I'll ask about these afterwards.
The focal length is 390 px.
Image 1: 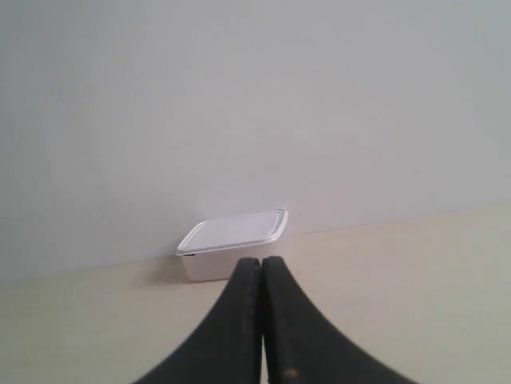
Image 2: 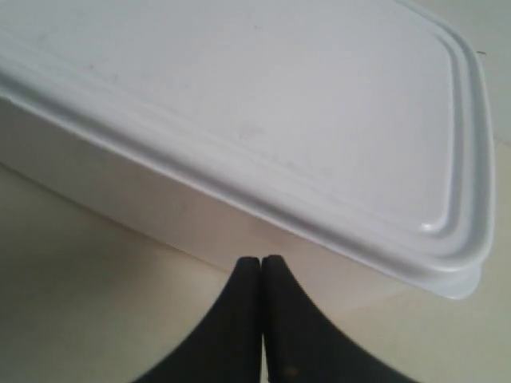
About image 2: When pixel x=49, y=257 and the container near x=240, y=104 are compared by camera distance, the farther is pixel x=49, y=257.
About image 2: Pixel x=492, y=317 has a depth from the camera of 20.2 cm.
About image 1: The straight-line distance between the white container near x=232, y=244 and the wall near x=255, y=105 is 25.0 cm.
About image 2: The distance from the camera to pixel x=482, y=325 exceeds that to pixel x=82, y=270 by 4.3 cm.
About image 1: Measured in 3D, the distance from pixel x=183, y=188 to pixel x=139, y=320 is 26.7 cm.
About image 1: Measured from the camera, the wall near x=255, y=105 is 70.8 cm away.
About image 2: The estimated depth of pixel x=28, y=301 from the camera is 14.3 cm.
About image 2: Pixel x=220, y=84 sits 13.2 cm from the camera.
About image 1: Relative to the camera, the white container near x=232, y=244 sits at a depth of 65.9 cm.
